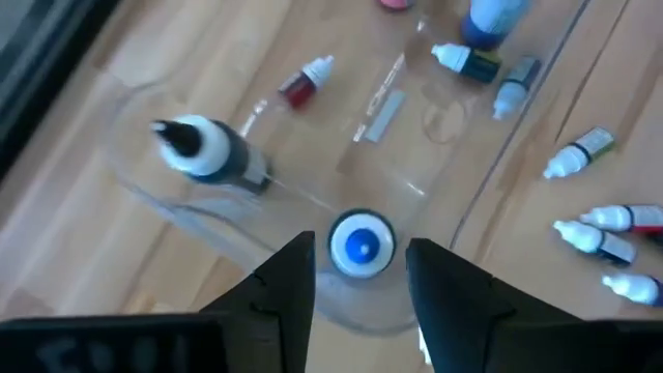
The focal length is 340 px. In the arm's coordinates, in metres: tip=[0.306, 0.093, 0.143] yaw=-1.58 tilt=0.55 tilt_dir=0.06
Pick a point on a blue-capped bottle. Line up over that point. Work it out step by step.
Blue-capped bottle: pixel (362, 246)
Spot straight below the gripper: (357, 254)
Gap right in the image ≈ 0.003 m
Gap up in the image ≈ 0.006 m
Image right, in the arm's axes = (cos(yaw), sin(yaw)) = (cos(-1.58), sin(-1.58)) = (-0.009, -1.000)
Image up, in the arm's axes = (-sin(yaw), cos(yaw)) = (1.000, -0.009)
Move = gap right * image right + gap up * image up = 0.003 * (-0.009, -1.000) + 0.006 * (1.000, -0.009) = (0.006, -0.003) m
Target = tip + move = (0.306, 0.093) + (0.006, -0.003) = (0.312, 0.090) m
Distance to move = sqrt(0.006^2 + (-0.003)^2) = 0.007 m
Already lined up (within 0.02 m)? 0.007 < 0.02, so yes
